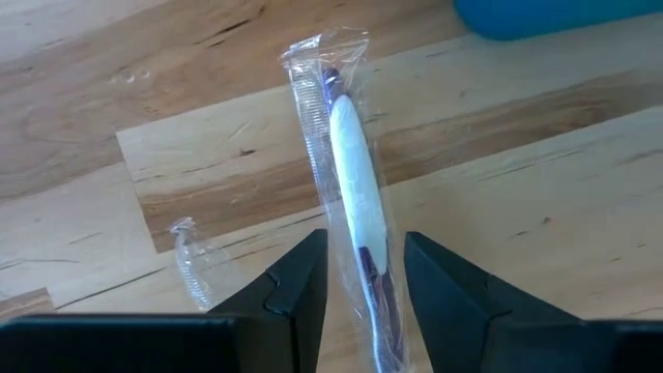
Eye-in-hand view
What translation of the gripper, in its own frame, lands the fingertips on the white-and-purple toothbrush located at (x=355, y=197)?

Left: 0.3 cm, then up: 1.7 cm, then forward: 0.2 cm.

